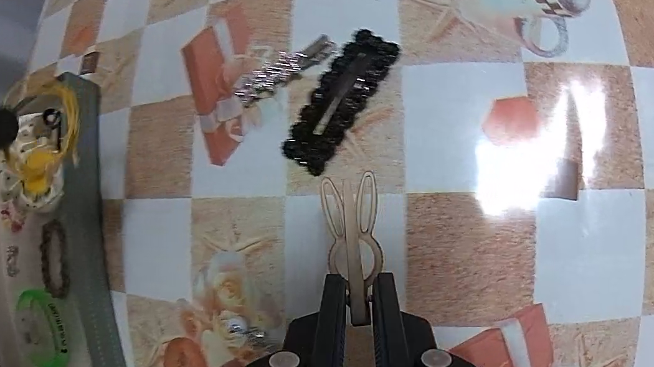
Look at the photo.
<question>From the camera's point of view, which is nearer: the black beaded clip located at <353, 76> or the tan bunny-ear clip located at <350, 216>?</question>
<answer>the tan bunny-ear clip</answer>
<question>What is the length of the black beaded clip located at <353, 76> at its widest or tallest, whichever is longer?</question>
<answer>roughly 3.1 inches</answer>
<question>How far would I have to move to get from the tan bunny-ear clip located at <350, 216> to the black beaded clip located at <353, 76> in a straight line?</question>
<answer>roughly 3.5 inches</answer>
